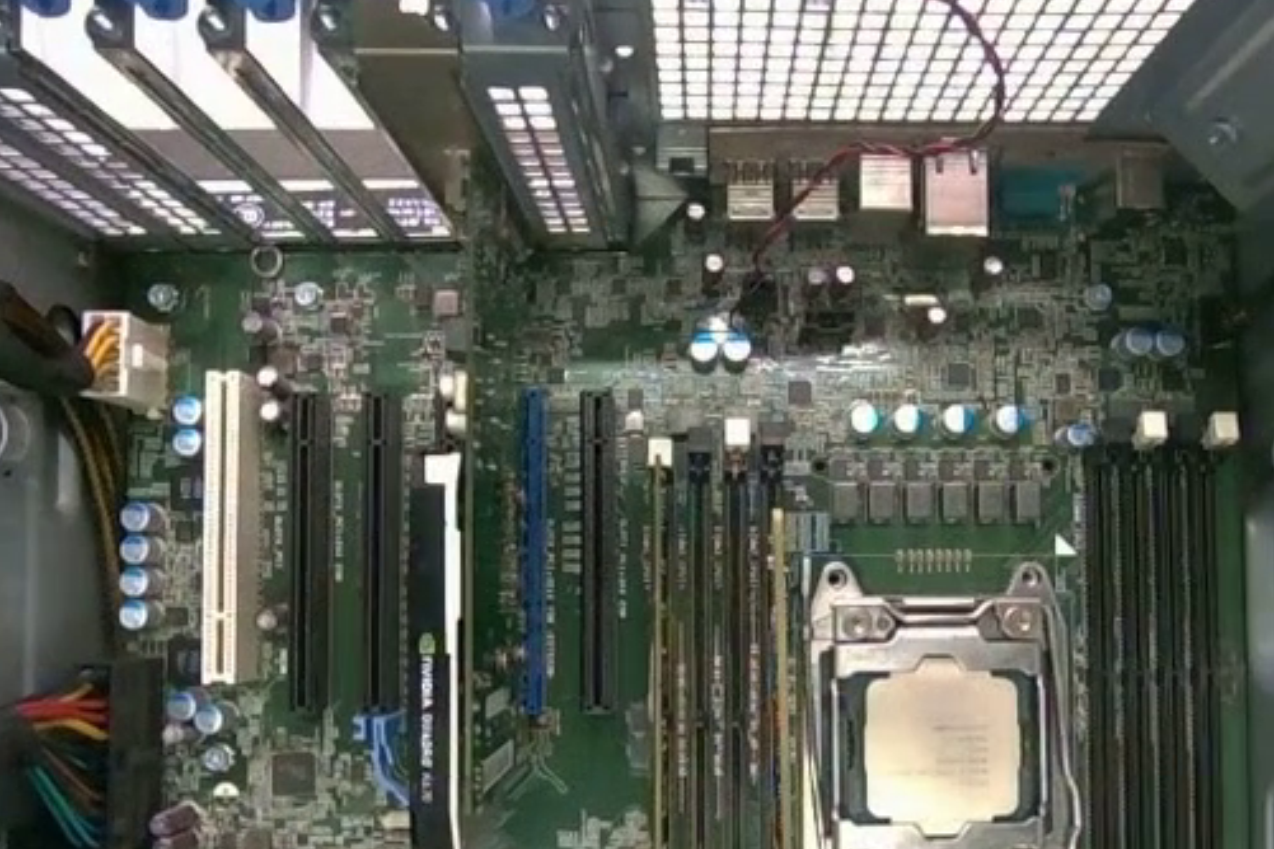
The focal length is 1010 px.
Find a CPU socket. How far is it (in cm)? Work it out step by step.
Position in the image: (942, 786)
Endpoints: (807, 743), (1069, 743)
Span in pixels = 1069 - 807 = 262 px
Physical span ≈ 7.5 cm
Distance = focal length × physical span / span in pixels = 1010 × 7.5 / 262 = 28.9 cm
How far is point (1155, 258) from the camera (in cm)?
29.5
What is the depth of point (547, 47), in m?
0.182
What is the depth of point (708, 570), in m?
0.286
